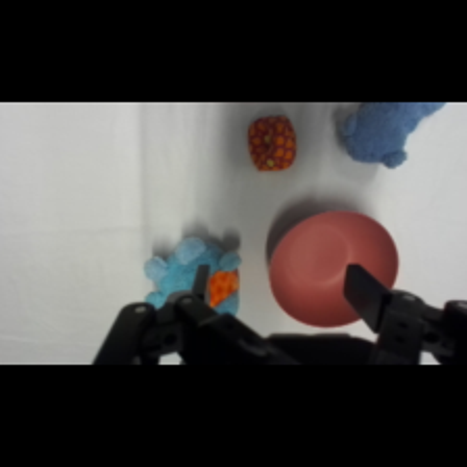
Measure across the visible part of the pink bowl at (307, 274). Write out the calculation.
Physical size ~ 17.8 cm
Edge pixels: (287, 312), (376, 224)
Apparent size = sqrt((376 - 287)**2 + (312 - 224)**2) = 125 px
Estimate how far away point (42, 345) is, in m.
0.47
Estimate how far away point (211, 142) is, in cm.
36.1
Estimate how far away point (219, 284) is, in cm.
36.6
